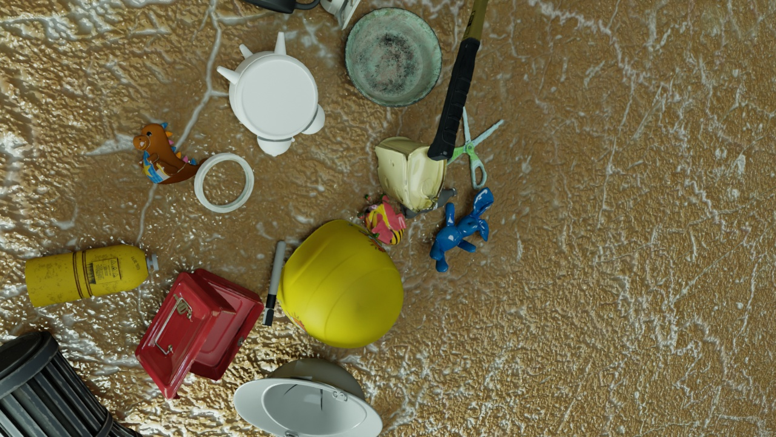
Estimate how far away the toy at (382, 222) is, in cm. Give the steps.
Endpoints: (368, 205), (400, 241)
Physical span ≈ 8.5 cm
Apparent span = √((400 − 368)² + (241 − 205)²) = 48 px
Focal length ≈ 560 px
Distance = focal length × physical span ÷ apparent span = 560 × 8.5 ÷ 48 = 99.2 cm
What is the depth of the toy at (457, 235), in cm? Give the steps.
Endpoints: (488, 188), (438, 271)
Physical span ≈ 18.3 cm
Apparent span = √((488 − 438)² + (271 − 188)²) = 97 px
Distance = focal length × physical span ÷ apparent span = 560 × 18.3 ÷ 97 = 105.6 cm
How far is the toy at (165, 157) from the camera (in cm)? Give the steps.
Endpoints: (143, 127), (195, 175)
Physical span ≈ 10.4 cm
Apparent span = √((195 − 143)² + (175 − 127)²) = 71 px
Distance = focal length × physical span ÷ apparent span = 560 × 10.4 ÷ 71 = 82.0 cm
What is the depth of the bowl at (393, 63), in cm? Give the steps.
Endpoints: (392, 7), (392, 107)
Physical span ≈ 16.0 cm
Apparent span = 107 − 7 = 100 px
Distance = focal length × physical span ÷ apparent span = 560 × 16.0 ÷ 100 = 89.6 cm
